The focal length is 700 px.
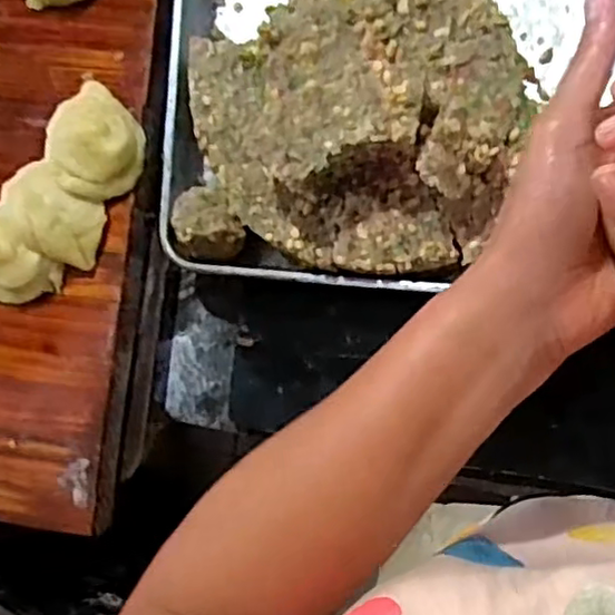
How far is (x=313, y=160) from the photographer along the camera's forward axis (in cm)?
54.5

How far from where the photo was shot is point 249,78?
0.64m

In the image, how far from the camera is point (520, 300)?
0.28 metres

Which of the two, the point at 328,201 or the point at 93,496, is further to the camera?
the point at 93,496

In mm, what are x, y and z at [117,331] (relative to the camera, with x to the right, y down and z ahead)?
(-164, 28, 683)

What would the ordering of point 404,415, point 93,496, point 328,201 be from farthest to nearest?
point 93,496 → point 328,201 → point 404,415

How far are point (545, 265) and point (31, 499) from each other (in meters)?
0.57

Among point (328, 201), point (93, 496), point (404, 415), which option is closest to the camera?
point (404, 415)

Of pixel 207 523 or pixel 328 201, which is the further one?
pixel 328 201

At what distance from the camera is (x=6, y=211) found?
0.69 m

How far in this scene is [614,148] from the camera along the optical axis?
0.830 feet

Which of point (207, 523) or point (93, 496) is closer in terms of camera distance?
point (207, 523)

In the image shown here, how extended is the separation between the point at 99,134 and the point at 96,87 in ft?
0.13

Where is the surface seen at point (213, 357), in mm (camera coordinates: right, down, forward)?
(-85, 52, 703)

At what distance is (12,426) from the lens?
27.47 inches

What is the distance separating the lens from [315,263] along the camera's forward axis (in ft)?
1.96

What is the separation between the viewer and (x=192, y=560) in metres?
0.30

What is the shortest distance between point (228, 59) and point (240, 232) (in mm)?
137

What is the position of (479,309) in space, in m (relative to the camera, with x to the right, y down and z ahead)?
(0.069, 0.001, 0.278)

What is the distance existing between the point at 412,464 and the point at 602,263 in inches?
4.53

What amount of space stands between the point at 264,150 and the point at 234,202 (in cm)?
8.6

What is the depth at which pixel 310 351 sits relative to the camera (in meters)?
0.65

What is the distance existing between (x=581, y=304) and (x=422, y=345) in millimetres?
68
